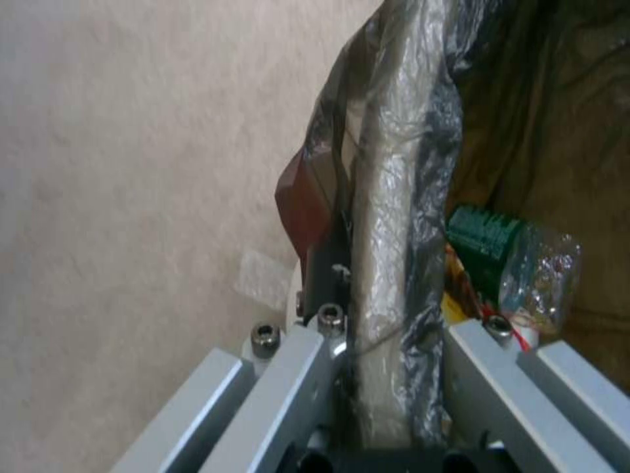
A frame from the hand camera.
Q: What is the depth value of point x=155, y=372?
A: About 15.2 inches.
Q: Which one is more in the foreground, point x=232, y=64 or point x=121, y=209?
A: That's point x=121, y=209.
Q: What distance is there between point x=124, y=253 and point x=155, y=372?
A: Estimated: 5.1 inches.
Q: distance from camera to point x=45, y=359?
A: It's about 15.2 inches away.
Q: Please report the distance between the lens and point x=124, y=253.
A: 16.8 inches, roughly.
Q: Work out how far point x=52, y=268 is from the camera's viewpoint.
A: 16.3 inches, roughly.
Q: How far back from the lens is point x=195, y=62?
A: Looks like 20.6 inches.
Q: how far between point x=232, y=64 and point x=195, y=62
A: Close to 2.4 inches.
